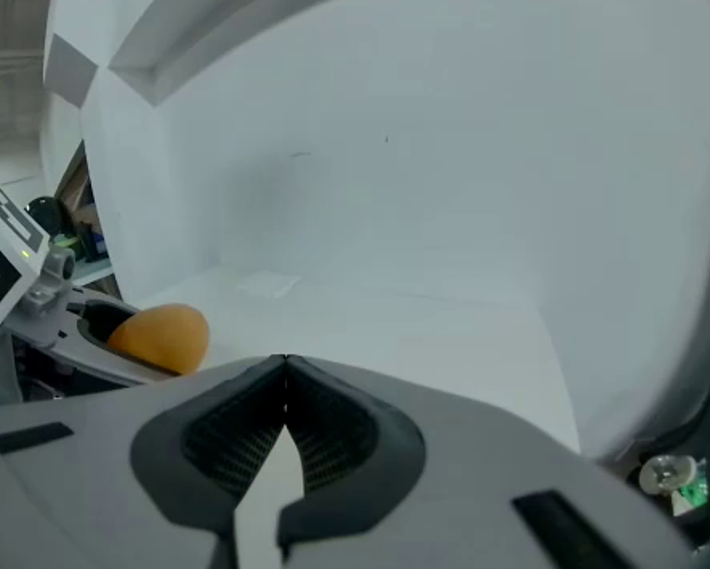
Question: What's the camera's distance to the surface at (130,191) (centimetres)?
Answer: 50.7 cm

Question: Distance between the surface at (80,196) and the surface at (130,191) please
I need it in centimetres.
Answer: 58.0 cm

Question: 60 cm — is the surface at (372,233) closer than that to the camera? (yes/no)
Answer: yes

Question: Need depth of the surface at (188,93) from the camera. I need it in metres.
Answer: 0.423 m

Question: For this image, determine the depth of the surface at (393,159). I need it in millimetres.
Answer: 369 mm

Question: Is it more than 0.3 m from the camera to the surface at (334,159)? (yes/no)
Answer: yes

